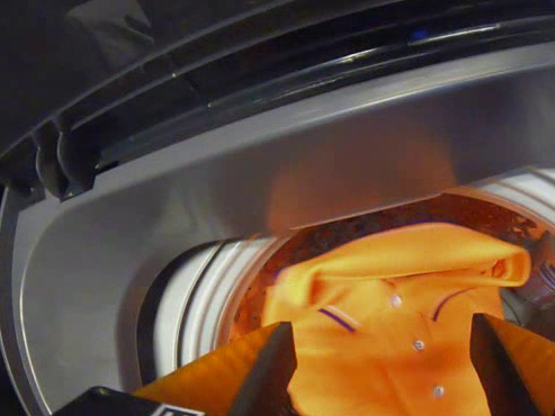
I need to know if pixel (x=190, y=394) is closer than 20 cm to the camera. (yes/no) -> Yes.
